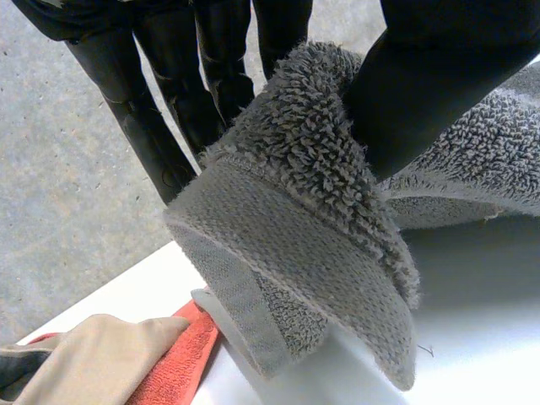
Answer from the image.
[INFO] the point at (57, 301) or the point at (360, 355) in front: the point at (360, 355)
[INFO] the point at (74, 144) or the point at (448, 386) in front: the point at (448, 386)
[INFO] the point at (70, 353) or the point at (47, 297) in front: the point at (70, 353)
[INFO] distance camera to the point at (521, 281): 213 mm
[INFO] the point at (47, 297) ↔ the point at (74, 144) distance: 258 mm
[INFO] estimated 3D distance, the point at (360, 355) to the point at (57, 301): 543 mm
